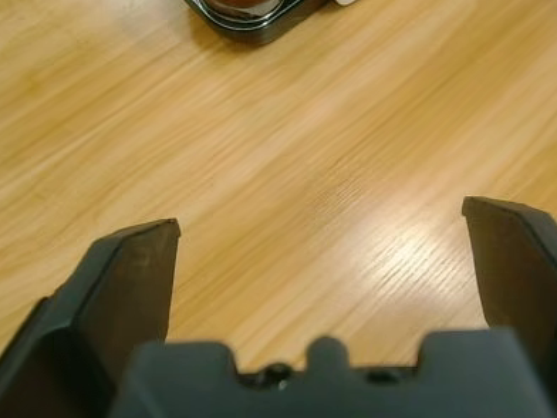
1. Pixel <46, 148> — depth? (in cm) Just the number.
30.3
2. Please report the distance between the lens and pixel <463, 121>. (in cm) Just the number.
33.0
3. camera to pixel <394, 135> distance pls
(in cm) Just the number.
32.3
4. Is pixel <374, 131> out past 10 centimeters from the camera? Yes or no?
yes
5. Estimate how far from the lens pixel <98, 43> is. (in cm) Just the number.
33.0
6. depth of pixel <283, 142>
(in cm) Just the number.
31.6
